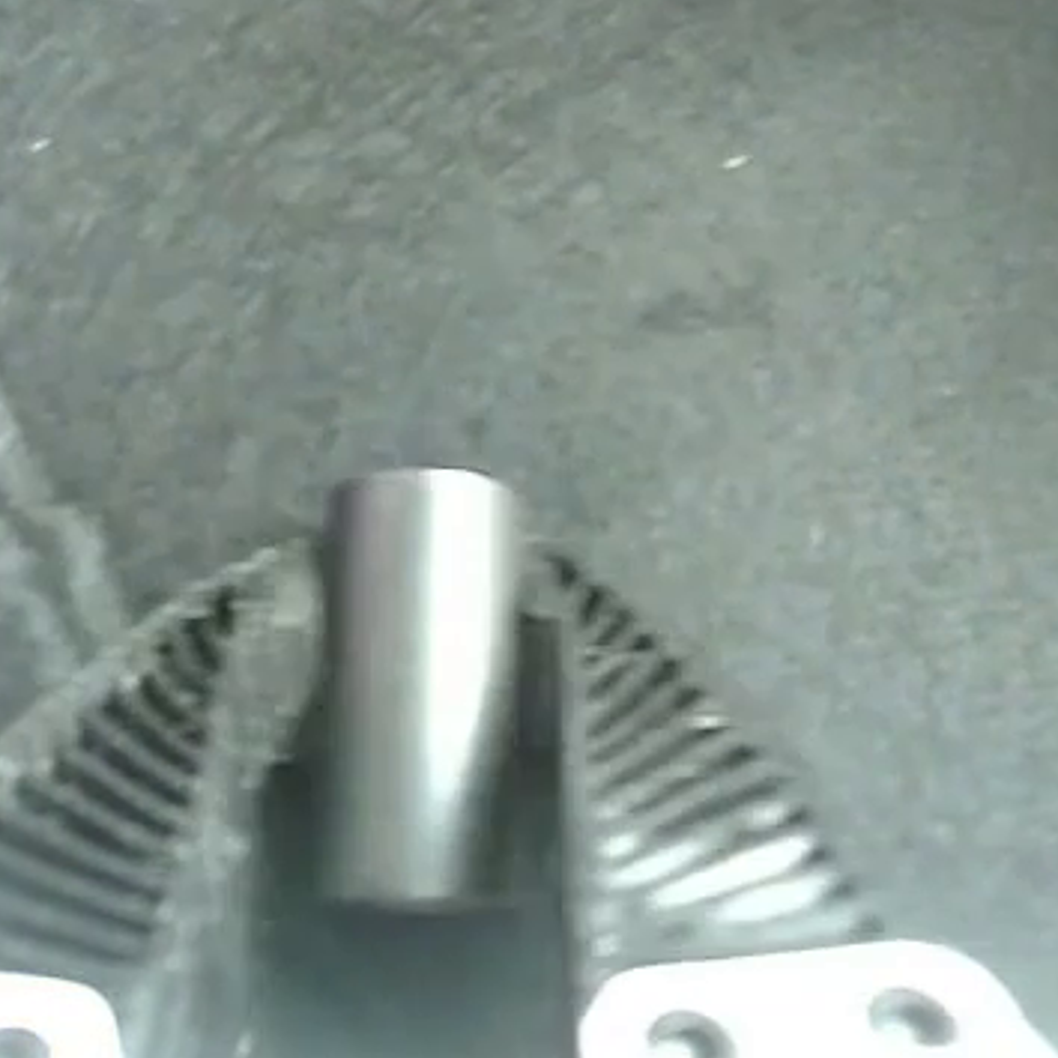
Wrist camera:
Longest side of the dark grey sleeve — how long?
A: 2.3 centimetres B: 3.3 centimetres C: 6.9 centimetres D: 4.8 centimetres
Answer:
B
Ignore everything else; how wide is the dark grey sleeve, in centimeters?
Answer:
1.5 centimetres
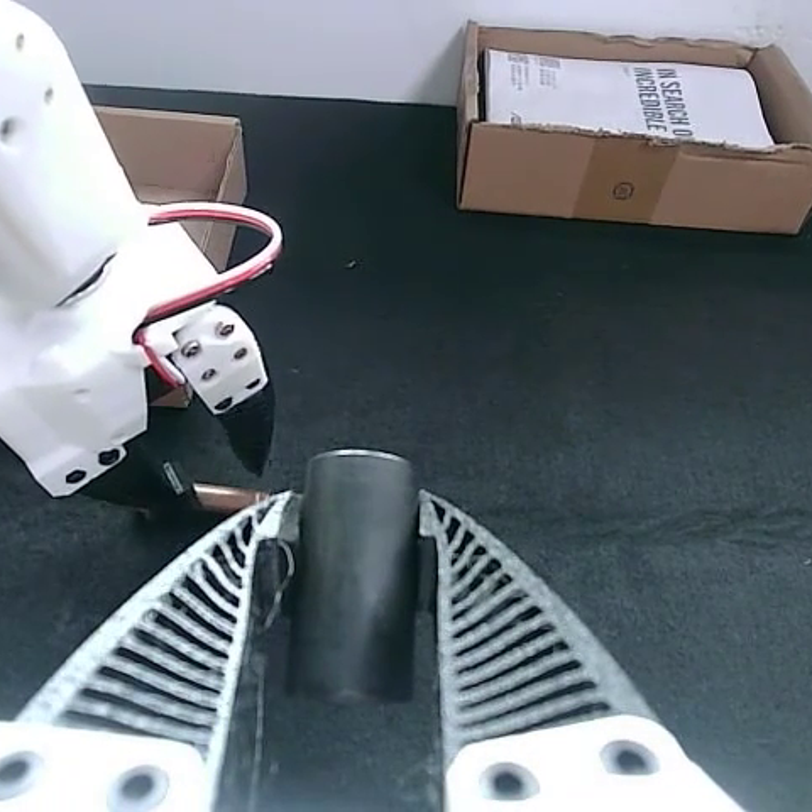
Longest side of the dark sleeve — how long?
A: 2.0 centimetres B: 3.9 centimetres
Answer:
B
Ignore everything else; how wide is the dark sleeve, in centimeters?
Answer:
2.0 centimetres
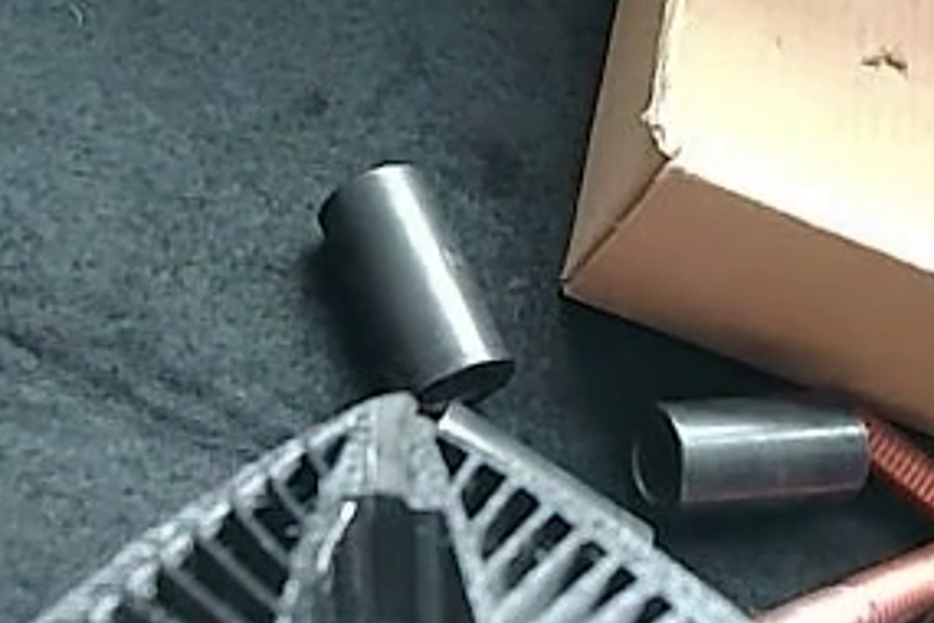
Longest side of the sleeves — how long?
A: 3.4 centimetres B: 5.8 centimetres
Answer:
A
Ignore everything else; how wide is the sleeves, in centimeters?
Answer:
1.8 centimetres
